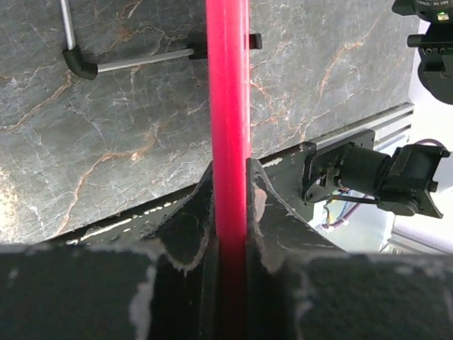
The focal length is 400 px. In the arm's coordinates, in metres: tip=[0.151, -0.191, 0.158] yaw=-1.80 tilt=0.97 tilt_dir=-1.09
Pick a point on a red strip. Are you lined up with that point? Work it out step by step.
Red strip: at (231, 30)
Going straight down, the gripper lands at: (48, 97)
Offset right in the picture ≈ -0.050 m (measured parallel to the ground, though from here the point appears right of the landing spot)
Offset up in the picture ≈ 0.057 m
Picture right, in the arm's axes = (cos(yaw), sin(yaw)) = (cos(-1.80), sin(-1.80)) = (-0.227, -0.974)
Picture up, in the arm's axes = (-sin(yaw), cos(yaw)) = (0.974, -0.227)
Move = offset right × picture right + offset up × picture up = -0.050 × (-0.227, -0.974) + 0.057 × (0.974, -0.227) = (0.067, 0.036) m
Goal = tip + move = (0.151, -0.191) + (0.067, 0.036) = (0.218, -0.155) m
Length of the move = √(0.067² + 0.036²) = 0.076 m
Lined up (within 0.02 m)? 0.076 ≥ 0.02, so no
